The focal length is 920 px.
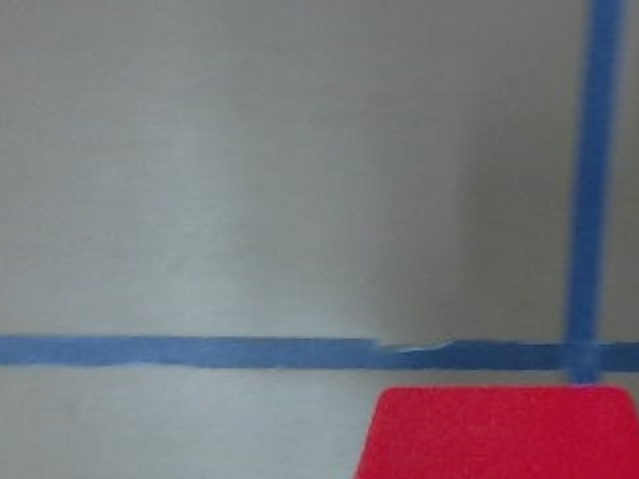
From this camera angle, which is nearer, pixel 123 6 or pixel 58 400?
pixel 123 6

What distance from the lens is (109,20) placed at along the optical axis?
275mm

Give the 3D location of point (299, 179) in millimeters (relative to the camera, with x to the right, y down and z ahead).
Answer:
(-6, -18, 277)

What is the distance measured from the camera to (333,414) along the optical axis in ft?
0.958

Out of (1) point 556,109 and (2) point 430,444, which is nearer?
(2) point 430,444

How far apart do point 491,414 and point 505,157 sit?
120mm

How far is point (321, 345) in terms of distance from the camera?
11.31 inches

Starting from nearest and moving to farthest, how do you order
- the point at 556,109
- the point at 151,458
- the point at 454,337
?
the point at 556,109 < the point at 454,337 < the point at 151,458

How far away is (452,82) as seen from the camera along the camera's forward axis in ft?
0.863

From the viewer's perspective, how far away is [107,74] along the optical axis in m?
0.279

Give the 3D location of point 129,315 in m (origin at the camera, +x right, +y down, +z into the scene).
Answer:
(-0.059, 0.024, 0.295)

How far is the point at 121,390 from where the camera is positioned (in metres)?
0.301

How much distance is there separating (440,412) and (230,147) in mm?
136

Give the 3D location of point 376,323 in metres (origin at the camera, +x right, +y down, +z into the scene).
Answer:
(0.018, 0.026, 0.283)

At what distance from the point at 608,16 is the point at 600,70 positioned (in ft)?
0.049

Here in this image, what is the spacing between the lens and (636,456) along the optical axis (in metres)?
0.146

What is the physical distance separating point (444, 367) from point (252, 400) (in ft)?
0.203

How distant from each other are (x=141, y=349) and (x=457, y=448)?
164 millimetres

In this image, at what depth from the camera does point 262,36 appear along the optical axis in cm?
26.9

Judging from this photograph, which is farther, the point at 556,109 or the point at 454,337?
the point at 454,337

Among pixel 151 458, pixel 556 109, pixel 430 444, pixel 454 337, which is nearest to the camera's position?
pixel 430 444

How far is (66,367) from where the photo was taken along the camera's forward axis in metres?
0.302

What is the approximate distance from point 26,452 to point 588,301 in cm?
18.7
